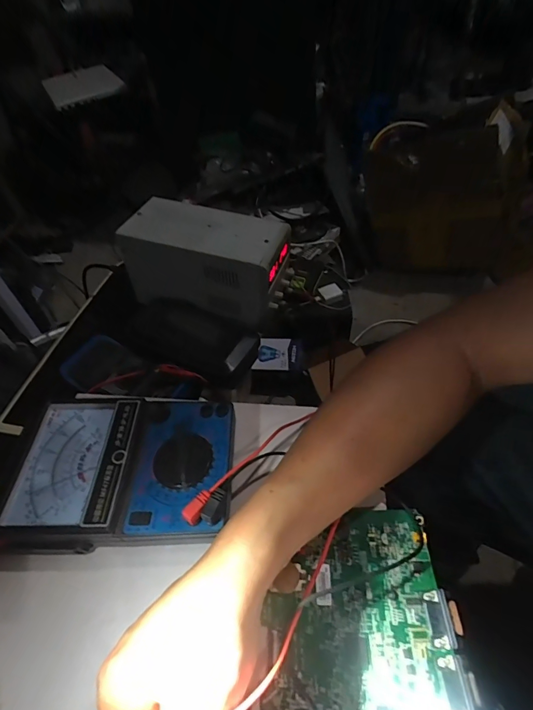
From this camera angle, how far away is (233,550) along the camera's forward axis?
213 millimetres

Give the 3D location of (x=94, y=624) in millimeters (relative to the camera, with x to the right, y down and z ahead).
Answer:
(-120, 188, 267)

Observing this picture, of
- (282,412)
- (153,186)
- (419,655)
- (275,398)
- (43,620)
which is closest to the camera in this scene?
(419,655)

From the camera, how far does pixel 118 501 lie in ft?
0.91

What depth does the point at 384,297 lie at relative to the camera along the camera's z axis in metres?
1.14

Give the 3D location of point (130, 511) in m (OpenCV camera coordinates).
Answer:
(-0.097, 0.112, 0.274)

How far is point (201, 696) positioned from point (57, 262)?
1.52 m

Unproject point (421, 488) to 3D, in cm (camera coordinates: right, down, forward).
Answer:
(15.9, 13.6, 39.0)

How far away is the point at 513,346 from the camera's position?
0.25 metres

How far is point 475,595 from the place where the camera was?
65.1 centimetres

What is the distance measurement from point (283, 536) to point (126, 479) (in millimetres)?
134

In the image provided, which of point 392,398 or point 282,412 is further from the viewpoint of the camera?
point 282,412

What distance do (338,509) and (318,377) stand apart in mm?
627

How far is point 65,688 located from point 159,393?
1.128 ft

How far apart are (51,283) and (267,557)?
52.70 inches

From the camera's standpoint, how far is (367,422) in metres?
0.26

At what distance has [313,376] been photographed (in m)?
0.88

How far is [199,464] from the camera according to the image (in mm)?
298

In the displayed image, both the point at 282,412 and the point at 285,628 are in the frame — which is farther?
the point at 282,412

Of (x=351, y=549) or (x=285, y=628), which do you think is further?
(x=351, y=549)

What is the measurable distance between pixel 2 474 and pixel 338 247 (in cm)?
91.8

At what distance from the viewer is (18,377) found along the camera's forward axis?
2.553ft

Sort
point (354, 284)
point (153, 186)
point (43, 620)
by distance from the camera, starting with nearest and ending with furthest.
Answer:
point (43, 620) → point (354, 284) → point (153, 186)
